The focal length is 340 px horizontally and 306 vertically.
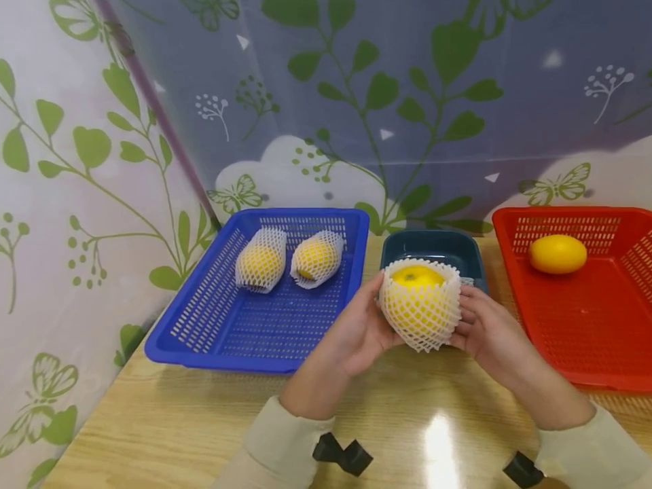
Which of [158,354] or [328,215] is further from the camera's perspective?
[328,215]

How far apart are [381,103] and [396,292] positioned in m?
0.364

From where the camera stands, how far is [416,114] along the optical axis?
1.742ft

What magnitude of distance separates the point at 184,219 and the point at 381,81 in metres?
0.460

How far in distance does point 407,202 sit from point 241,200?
0.339 meters

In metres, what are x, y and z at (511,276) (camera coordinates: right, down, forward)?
(0.262, 0.050, 0.457)

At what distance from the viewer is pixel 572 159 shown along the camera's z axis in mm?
528

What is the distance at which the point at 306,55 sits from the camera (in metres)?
0.512

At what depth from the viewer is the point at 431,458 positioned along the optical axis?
1.286 feet

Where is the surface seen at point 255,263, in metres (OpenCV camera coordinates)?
(-0.118, 0.037, 0.598)

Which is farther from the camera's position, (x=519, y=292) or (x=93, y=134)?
(x=93, y=134)

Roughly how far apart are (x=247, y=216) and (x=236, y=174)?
0.315ft

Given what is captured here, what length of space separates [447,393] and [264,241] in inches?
15.89

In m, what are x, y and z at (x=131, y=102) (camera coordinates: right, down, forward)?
(-0.306, -0.251, 0.581)

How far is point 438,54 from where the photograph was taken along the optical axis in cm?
46.9

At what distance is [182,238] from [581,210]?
73.8cm

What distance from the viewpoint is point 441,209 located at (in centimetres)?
64.6

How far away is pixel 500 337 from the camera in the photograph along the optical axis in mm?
320

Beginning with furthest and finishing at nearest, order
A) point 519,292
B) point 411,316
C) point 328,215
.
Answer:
point 328,215, point 519,292, point 411,316

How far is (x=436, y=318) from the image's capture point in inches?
13.31

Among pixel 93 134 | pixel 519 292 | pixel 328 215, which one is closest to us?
pixel 519 292

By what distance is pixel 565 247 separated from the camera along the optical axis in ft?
1.732

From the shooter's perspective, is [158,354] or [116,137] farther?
[116,137]
